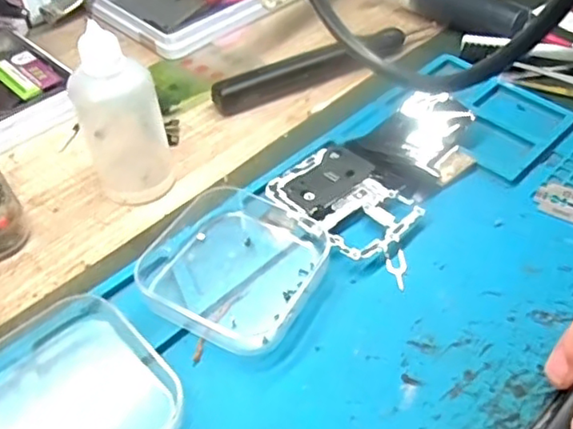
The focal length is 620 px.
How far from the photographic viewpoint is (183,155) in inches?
12.52

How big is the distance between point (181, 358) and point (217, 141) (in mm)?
131

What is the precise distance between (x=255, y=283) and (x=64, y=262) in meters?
0.086

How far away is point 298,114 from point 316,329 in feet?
0.453

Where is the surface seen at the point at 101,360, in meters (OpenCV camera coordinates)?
(-0.066, 0.052, 0.229)

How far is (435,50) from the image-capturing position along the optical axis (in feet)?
1.233

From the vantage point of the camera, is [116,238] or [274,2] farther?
[274,2]

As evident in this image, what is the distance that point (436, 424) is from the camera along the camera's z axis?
209mm

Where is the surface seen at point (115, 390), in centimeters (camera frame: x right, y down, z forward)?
(-5.9, 6.1, 22.2)

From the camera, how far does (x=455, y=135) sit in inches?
11.72

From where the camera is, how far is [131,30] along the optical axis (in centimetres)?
39.4

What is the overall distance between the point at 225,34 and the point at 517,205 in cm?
20.8

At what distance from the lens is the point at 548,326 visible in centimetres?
23.2

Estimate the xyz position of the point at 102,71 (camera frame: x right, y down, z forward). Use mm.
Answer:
(-75, -58, 257)

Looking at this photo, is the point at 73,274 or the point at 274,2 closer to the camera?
the point at 73,274

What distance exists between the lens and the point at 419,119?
303 millimetres

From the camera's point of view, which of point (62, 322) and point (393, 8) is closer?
point (62, 322)

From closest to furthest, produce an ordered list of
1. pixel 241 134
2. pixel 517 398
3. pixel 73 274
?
pixel 517 398 → pixel 73 274 → pixel 241 134

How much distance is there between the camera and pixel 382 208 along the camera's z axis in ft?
0.887

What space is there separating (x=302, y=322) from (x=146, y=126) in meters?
0.108

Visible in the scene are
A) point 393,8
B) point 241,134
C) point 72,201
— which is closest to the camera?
point 72,201

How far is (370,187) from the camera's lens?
0.279 meters

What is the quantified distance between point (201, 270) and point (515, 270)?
0.427 feet
